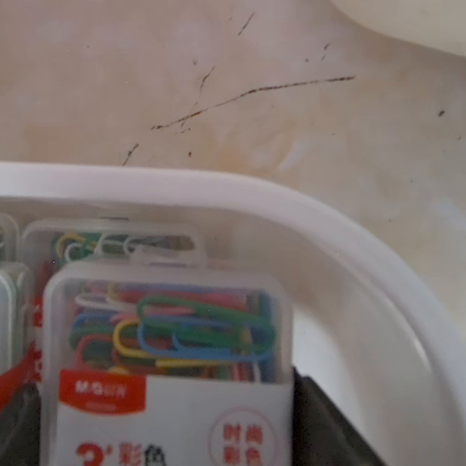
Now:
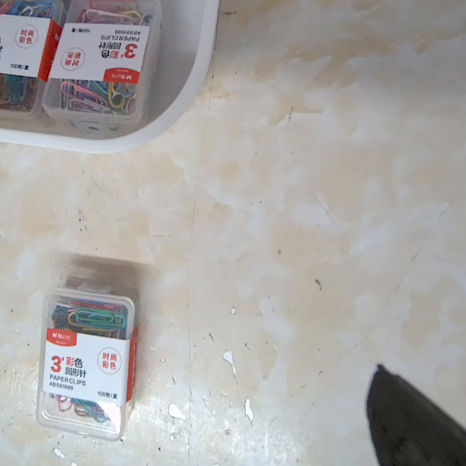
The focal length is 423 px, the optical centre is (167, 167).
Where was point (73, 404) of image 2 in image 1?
out of view
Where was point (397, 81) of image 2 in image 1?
out of view
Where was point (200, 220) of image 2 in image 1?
out of view
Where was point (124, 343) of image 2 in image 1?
out of view
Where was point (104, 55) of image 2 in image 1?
out of view
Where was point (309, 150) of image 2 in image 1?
out of view
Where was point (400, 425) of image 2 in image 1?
on the gripper
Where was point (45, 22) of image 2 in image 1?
out of view
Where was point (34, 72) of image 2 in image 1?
out of view
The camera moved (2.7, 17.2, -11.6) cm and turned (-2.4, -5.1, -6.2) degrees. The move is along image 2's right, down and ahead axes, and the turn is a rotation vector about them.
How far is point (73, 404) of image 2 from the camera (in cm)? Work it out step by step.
Same point in image 1: out of view, so can't triangulate
Depth by eye ≈ 22.8 cm
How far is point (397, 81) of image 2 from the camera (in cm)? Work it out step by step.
Same point in image 1: out of view, so can't triangulate
Depth by eye ≈ 22.4 cm
